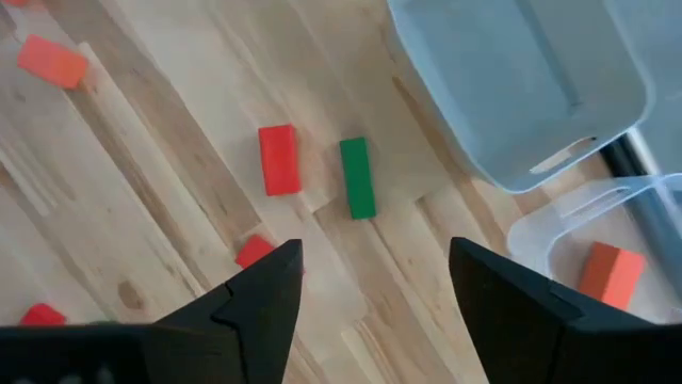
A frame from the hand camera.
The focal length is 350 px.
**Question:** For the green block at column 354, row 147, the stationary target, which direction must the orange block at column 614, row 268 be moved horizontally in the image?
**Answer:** left

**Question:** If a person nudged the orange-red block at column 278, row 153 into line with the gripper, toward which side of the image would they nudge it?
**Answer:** right

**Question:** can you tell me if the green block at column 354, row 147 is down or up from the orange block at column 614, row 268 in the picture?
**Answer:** up

